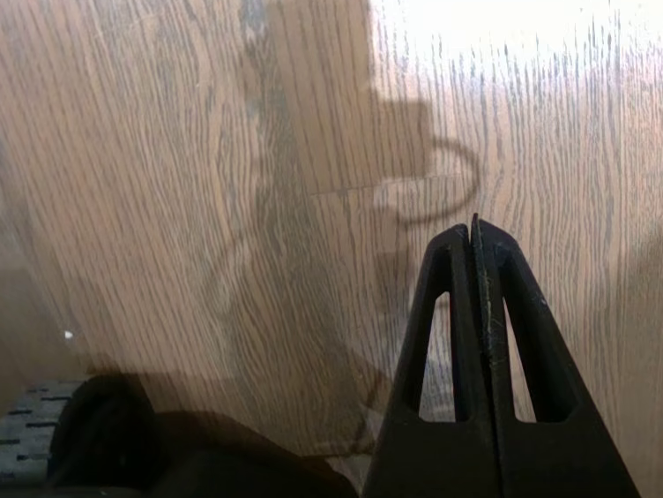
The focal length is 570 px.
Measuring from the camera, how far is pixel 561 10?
0.389 m

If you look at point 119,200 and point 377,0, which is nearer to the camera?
point 377,0

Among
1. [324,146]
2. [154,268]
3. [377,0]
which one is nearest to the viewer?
[377,0]

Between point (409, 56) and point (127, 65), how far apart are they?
21.0 centimetres

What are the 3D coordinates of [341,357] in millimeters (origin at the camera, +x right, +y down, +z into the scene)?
(9, 97, 522)

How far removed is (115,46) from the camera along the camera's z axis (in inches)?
17.56

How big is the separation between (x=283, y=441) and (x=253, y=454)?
0.115 feet

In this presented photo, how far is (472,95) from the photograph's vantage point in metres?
0.421

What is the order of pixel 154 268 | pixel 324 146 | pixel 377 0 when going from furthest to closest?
pixel 154 268, pixel 324 146, pixel 377 0

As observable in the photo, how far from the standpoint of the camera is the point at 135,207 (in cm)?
49.3

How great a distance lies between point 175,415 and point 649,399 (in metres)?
0.458

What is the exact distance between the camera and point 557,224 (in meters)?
0.449

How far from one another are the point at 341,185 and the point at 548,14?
20.2 centimetres

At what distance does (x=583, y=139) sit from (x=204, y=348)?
0.375 m

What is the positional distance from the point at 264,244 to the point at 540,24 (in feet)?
0.910

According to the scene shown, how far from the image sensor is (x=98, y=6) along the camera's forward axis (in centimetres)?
43.8

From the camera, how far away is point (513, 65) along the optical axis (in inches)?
16.09

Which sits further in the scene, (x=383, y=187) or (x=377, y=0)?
(x=383, y=187)

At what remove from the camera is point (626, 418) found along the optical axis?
0.512 metres

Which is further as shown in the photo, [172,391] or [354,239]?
[172,391]

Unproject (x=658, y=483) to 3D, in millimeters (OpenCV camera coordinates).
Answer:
(339, 246, 540)

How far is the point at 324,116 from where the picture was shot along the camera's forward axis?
1.454 ft

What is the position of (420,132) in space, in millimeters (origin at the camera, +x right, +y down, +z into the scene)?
(68, -92, 436)
